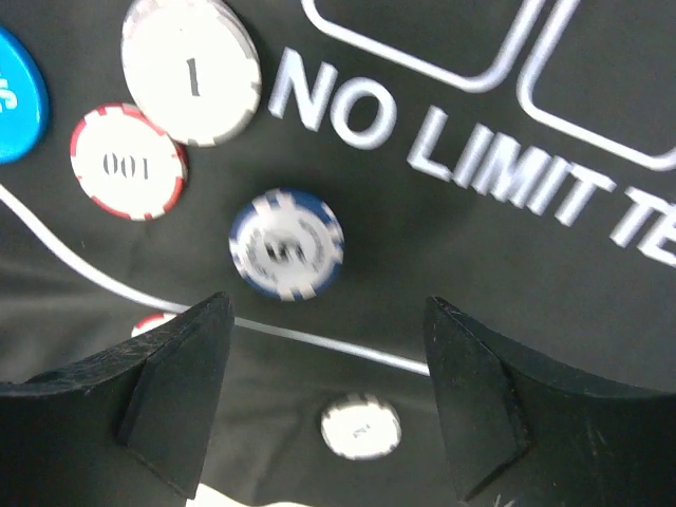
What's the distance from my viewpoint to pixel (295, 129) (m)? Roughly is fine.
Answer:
about 0.15 meters
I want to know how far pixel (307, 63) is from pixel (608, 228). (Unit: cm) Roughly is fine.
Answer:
about 13 centimeters
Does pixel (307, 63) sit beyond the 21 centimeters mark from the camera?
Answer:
no
